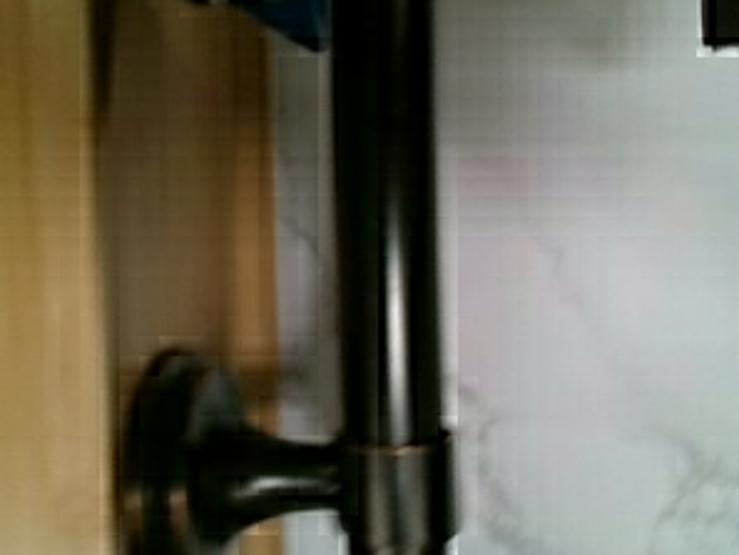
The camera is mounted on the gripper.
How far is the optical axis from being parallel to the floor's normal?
8 deg
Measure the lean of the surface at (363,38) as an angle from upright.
80 deg
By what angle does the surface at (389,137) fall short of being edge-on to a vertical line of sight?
79 deg
